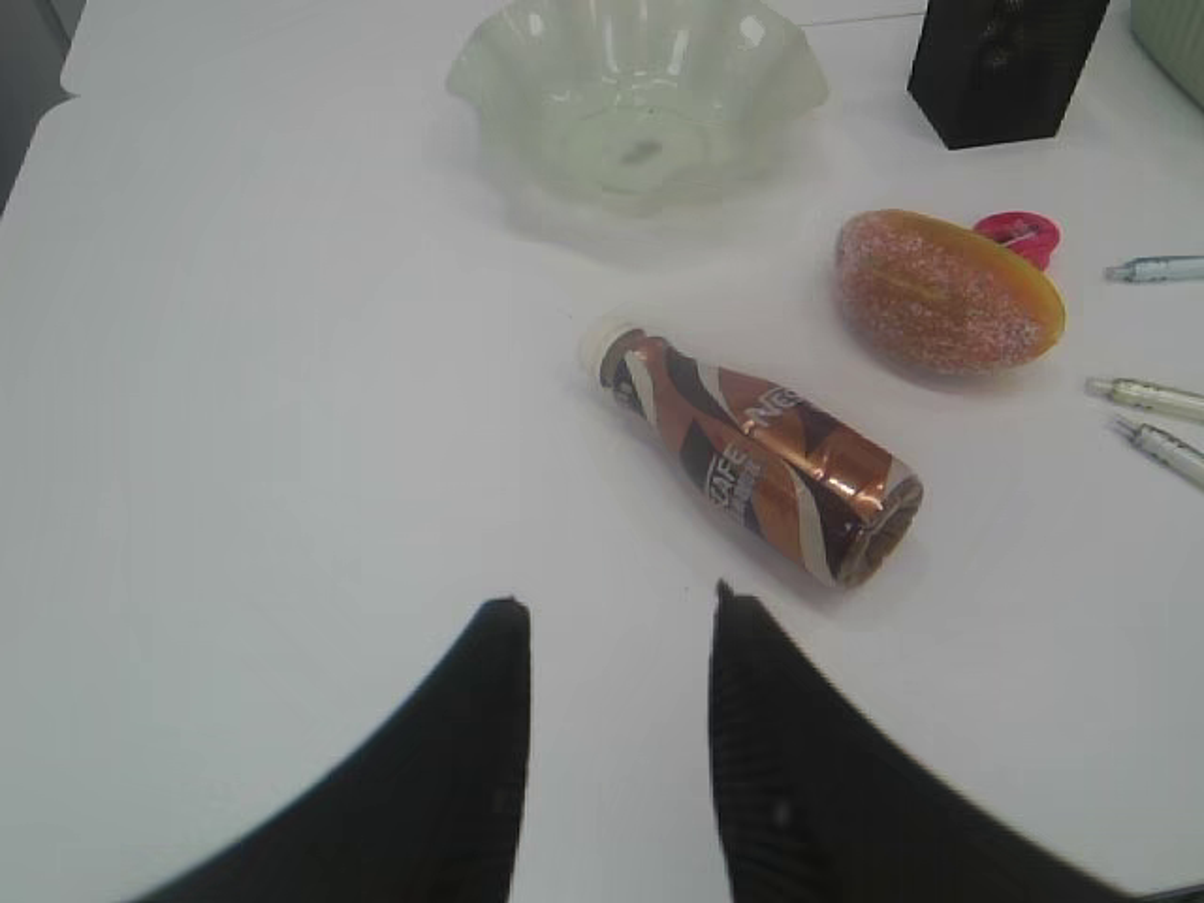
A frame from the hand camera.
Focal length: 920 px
The true width of the bottle is two inches.
From one end to the other, the bottle is roughly six inches.
Side to side, the width of the bread is about three inches.
End to end, the bread spans about four inches.
The estimated depth of the bread from the camera is seventeen inches.
